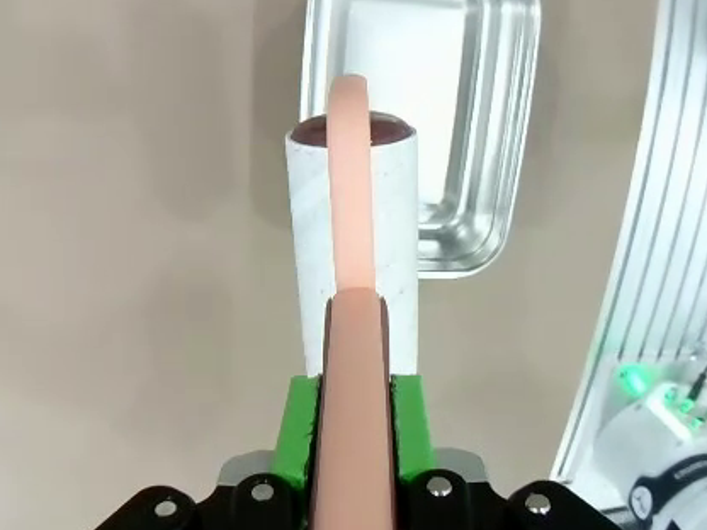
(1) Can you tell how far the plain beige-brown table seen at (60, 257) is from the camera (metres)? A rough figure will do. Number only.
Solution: 0.39
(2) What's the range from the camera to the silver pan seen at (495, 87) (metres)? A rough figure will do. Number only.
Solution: 0.36
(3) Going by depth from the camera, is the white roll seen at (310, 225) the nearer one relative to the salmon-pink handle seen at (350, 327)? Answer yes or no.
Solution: No
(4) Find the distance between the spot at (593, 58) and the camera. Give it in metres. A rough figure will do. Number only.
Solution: 0.38
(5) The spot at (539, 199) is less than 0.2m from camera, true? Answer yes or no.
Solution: No
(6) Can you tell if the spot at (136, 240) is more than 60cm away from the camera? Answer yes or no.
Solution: No
